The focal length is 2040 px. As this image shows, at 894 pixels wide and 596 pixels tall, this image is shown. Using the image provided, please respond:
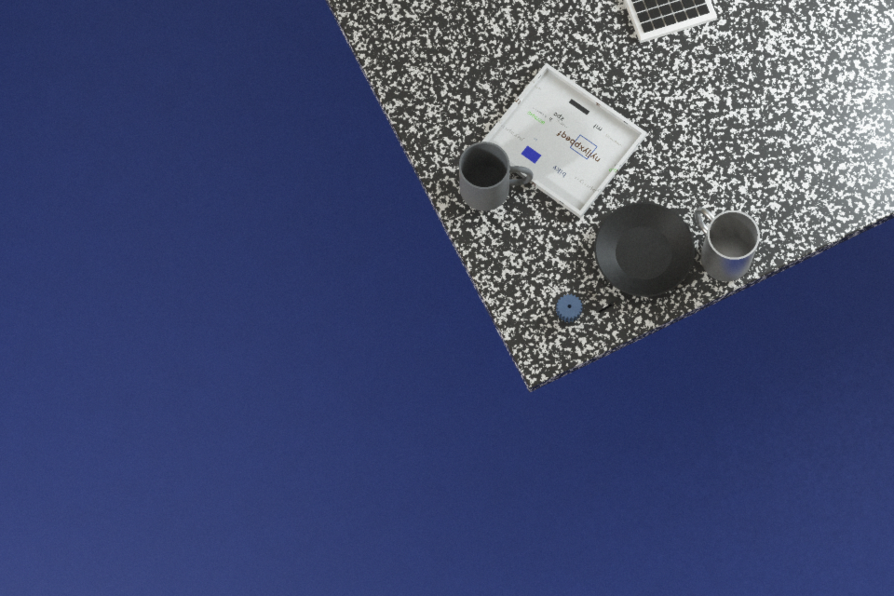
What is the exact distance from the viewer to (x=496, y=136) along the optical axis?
10.599 feet

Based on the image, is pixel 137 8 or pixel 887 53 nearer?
pixel 887 53

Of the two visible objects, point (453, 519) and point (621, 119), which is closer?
point (621, 119)

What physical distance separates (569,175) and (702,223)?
224 millimetres

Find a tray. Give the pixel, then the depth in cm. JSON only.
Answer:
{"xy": [565, 139], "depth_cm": 322.7}

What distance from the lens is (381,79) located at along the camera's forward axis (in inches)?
128.66

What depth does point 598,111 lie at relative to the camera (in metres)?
3.240

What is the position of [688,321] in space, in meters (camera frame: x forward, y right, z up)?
(4.079, 0.482, -0.047)

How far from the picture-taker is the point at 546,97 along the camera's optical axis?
324.9 cm

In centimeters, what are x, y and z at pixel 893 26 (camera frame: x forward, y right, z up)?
(327.8, 71.6, 43.5)

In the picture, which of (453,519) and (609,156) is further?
(453,519)

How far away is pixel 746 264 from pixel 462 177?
45.0 cm

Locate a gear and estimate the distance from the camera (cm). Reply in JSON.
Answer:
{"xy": [569, 308], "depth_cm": 312.3}

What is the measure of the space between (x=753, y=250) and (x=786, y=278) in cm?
107.0

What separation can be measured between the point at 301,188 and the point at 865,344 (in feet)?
3.866

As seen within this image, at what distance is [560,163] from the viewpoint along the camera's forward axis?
126.56 inches

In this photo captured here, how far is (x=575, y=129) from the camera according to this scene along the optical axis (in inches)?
127.22

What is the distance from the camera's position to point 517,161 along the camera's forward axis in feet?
10.554

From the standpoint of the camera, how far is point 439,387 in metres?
4.047
